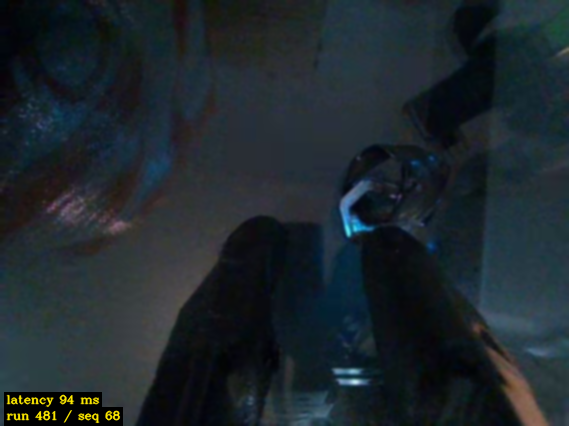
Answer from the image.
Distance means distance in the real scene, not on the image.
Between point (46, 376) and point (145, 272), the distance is 4.0 cm.
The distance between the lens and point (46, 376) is 10.6 cm.
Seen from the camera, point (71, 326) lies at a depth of 10.9 cm.
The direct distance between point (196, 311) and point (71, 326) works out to 7.1 cm.
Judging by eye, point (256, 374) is 6.2 cm from the camera.
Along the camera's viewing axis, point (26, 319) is 11.0 cm out.
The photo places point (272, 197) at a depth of 12.1 cm.
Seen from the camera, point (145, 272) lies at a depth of 11.2 cm.
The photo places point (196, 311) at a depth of 6.2 cm.
